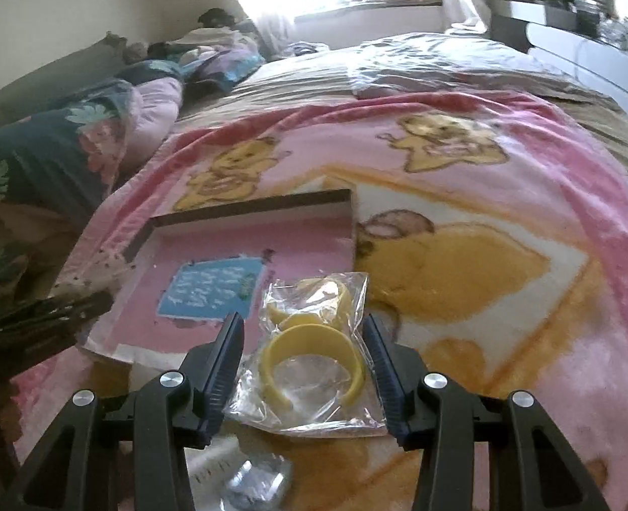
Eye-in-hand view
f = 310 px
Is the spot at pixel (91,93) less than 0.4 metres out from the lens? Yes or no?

No

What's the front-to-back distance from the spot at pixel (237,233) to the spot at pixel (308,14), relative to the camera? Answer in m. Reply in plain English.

By about 1.656 metres.

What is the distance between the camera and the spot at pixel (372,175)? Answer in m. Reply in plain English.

It's 0.410 metres away.

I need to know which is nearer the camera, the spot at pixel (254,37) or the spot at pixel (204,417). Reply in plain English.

The spot at pixel (204,417), by the look of it.

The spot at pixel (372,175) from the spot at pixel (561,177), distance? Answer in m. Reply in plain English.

About 0.277 metres.

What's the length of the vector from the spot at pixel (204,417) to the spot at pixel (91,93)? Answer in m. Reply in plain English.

About 0.897 metres.

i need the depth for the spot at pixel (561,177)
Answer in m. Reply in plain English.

Estimated at 0.311 metres.

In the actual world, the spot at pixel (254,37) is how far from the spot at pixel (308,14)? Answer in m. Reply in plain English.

It's about 0.542 metres.

